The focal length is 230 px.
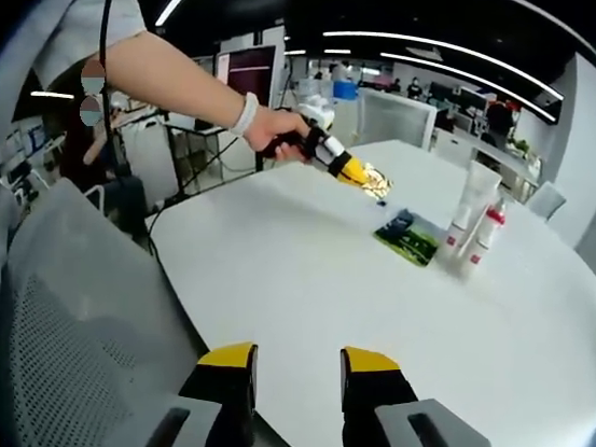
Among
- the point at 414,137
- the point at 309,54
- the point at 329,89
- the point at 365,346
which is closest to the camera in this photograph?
the point at 365,346

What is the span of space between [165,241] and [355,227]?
1.160 feet

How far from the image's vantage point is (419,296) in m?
0.290

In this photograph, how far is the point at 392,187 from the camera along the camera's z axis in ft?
1.863

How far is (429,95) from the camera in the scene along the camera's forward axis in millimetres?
4126

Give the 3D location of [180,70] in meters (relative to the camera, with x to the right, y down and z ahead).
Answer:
(-0.150, -0.204, 0.219)

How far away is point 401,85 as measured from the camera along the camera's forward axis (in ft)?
14.738

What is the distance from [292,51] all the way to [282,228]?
243.68 inches

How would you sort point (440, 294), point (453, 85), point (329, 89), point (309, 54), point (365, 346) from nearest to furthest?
point (365, 346) < point (440, 294) < point (329, 89) < point (453, 85) < point (309, 54)

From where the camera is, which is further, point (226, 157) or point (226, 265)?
point (226, 157)

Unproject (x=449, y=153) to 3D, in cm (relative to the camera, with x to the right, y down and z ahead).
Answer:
(149.3, -72.8, 182.2)

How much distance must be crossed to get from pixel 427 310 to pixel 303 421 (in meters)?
0.222

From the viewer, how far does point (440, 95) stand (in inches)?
150.43

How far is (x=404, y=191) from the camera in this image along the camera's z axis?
559 mm

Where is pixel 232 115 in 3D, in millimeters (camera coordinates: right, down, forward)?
(-95, -161, 301)

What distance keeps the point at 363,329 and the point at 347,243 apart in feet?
0.522

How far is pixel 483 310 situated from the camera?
0.855 ft

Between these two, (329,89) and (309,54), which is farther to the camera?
(309,54)

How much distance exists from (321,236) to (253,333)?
0.206 m

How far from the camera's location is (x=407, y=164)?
2.446 ft

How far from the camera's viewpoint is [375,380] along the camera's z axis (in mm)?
74

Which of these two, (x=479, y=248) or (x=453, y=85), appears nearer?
(x=479, y=248)

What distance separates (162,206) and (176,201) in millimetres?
121
